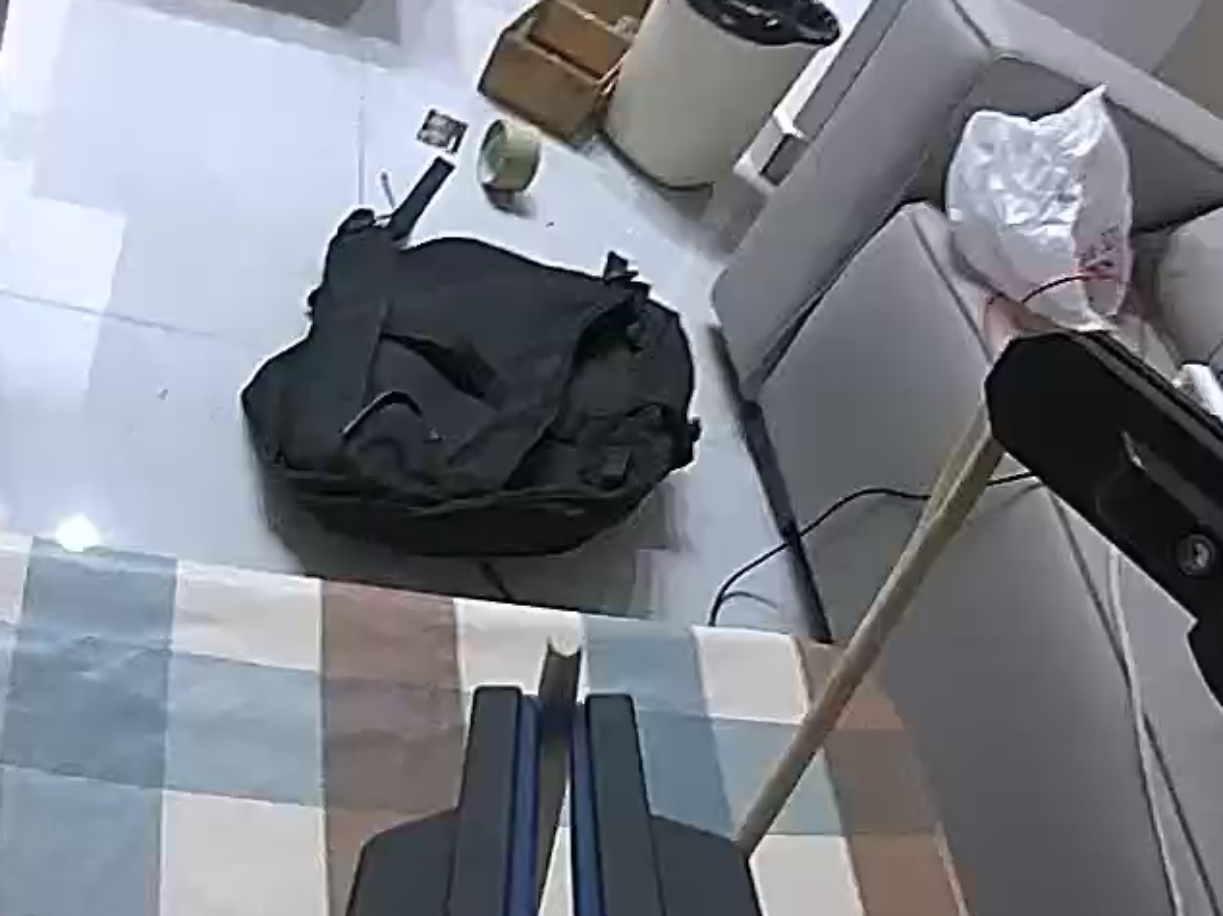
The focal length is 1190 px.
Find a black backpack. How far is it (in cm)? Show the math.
Pixel: (481, 400)
Edges: (304, 332), (686, 467)
Span in the image = sqrt((686 - 304)^2 + (467 - 332)^2) = 405 px
Physical span ≈ 35.4 cm
Distance = focal length * physical span / span in the image = 1190 * 35.4 / 405 = 104.0 cm
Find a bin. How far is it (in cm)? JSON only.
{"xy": [722, 53], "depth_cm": 142.0}
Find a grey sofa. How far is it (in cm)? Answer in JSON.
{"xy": [1088, 592], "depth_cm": 77.9}
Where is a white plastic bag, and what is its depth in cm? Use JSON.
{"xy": [1040, 197], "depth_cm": 94.8}
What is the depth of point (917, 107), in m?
1.051
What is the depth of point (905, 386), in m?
1.014
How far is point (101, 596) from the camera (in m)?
0.457
